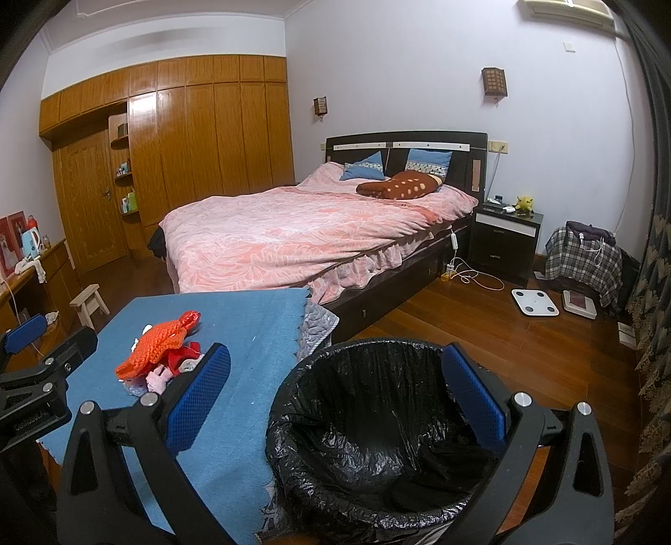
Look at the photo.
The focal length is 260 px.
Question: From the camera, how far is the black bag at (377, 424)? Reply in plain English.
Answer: The black bag at (377, 424) has a depth from the camera of 41 cm.

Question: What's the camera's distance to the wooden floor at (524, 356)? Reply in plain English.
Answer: The camera sees the wooden floor at (524, 356) at a depth of 92 cm.

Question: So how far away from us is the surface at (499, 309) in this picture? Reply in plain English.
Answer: The surface at (499, 309) sits 127 cm from the camera.

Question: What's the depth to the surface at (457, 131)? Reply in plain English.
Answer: The scene depth at the surface at (457, 131) is 170 cm.

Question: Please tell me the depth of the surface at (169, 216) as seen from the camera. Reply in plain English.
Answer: Measured from the camera, the surface at (169, 216) is 153 cm away.

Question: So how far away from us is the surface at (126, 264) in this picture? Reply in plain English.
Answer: In camera coordinates, the surface at (126, 264) has a depth of 244 cm.

